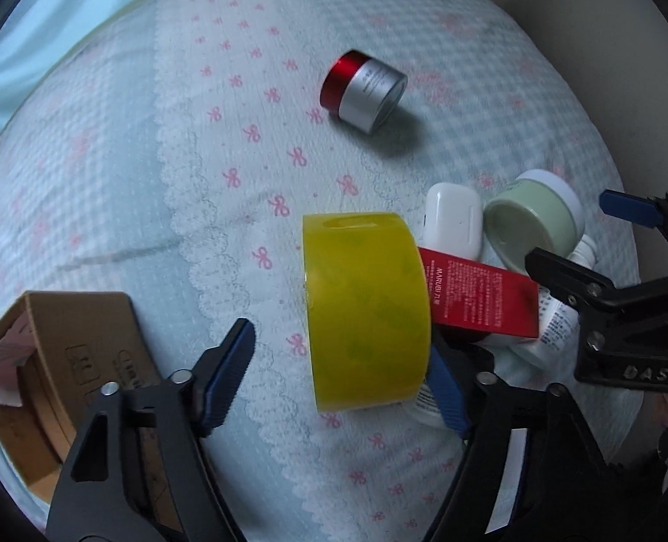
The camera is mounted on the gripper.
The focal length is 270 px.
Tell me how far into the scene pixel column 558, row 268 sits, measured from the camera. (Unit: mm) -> Measured from the camera, pixel column 558, row 268 is 88 millimetres away.
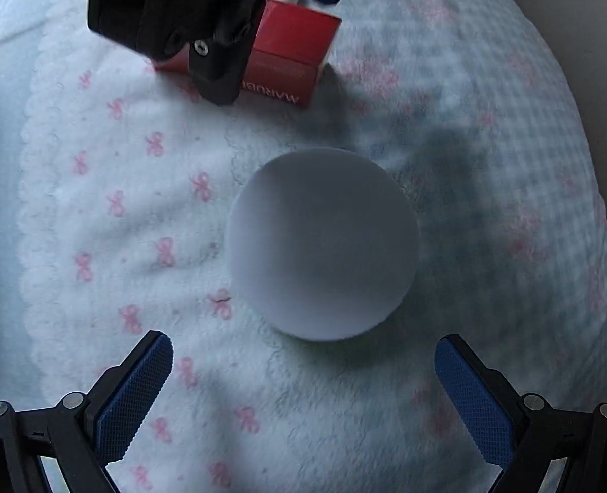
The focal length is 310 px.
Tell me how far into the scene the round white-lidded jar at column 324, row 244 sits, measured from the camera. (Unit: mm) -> Measured from the camera, the round white-lidded jar at column 324, row 244 is 99 millimetres away.
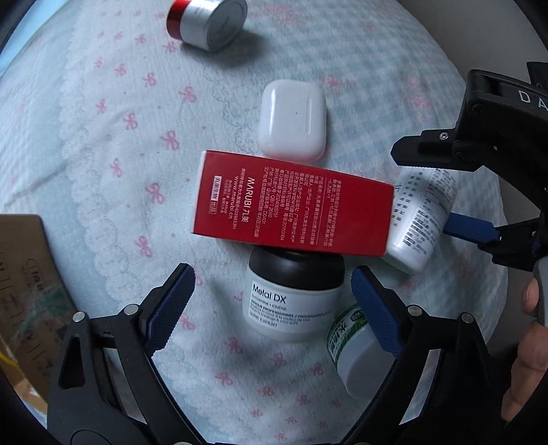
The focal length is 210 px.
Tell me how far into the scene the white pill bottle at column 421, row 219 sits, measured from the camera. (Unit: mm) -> Measured from the camera, the white pill bottle at column 421, row 219 is 99 millimetres away.
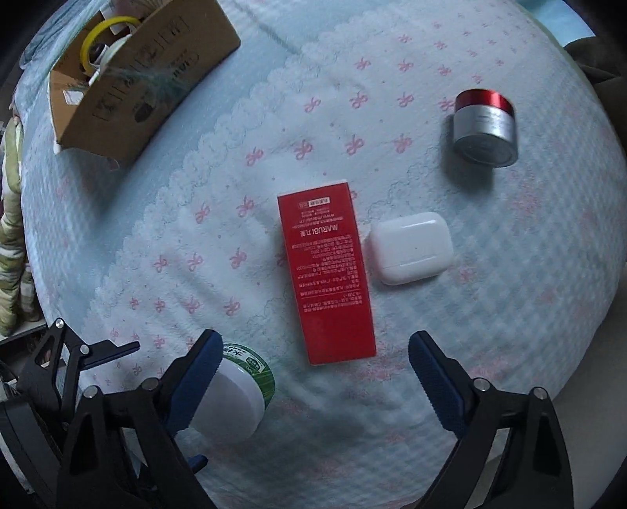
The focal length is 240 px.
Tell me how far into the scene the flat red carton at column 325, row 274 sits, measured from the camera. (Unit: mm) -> Measured from the camera, the flat red carton at column 325, row 274 is 125 millimetres away.
